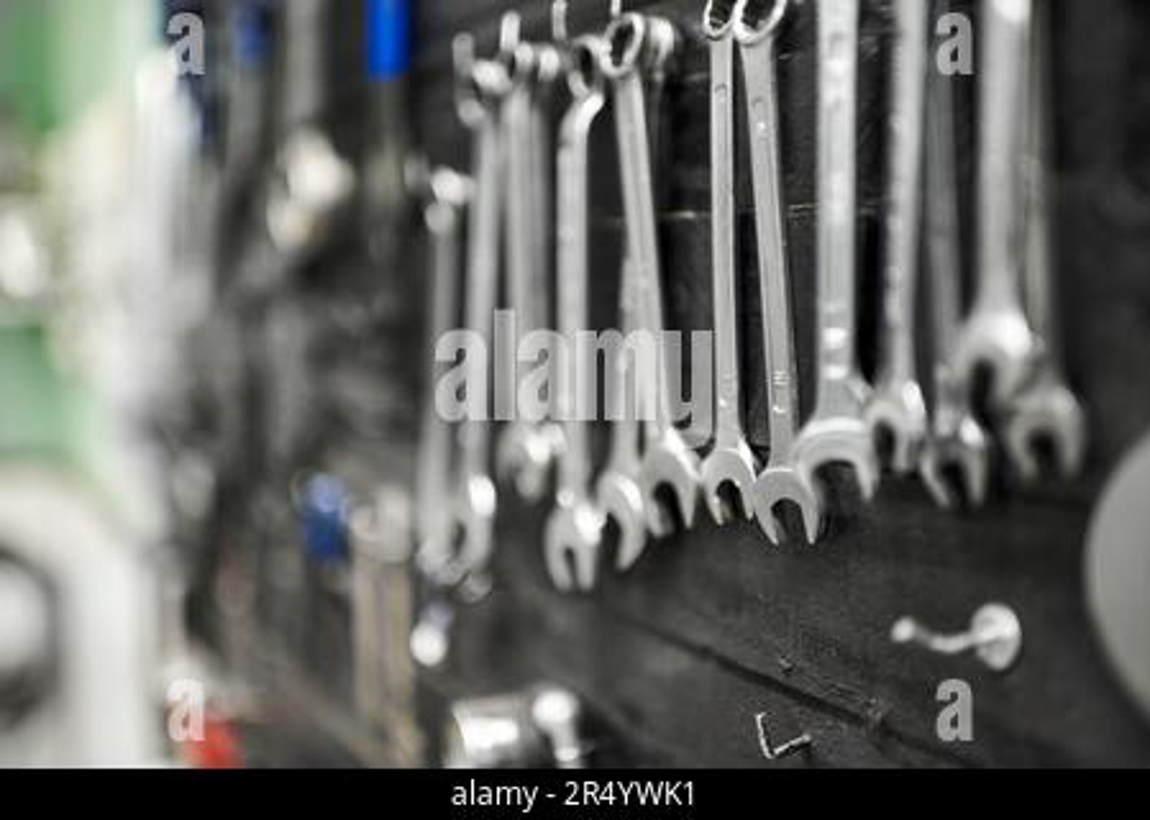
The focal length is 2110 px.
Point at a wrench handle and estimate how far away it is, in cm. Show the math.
Position in the image: (769, 237)
Edges: (759, 42), (785, 452)
Span in pixels = √((785 - 759)² + (452 - 42)²) = 411 px
Actual span ≈ 12.9 cm
Depth = focal length × actual span / span in pixels = 2110 × 12.9 / 411 = 66.2 cm
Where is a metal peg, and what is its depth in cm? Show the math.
Position in the image: (977, 639)
Edges: (892, 634), (1020, 639)
Span in pixels = √((1020 - 892)² + (639 - 634)²) = 128 px
Actual span ≈ 3.7 cm
Depth = focal length × actual span / span in pixels = 2110 × 3.7 / 128 = 61.0 cm
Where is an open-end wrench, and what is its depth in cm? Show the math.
Position in the image: (575, 316)
Edges: (569, 588), (580, 39)
Span in pixels = √((580 - 569)² + (588 - 39)²) = 549 px
Actual span ≈ 20.6 cm
Depth = focal length × actual span / span in pixels = 2110 × 20.6 / 549 = 79.2 cm
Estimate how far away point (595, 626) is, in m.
0.823
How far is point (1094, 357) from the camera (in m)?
0.562
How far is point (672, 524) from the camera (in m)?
0.738
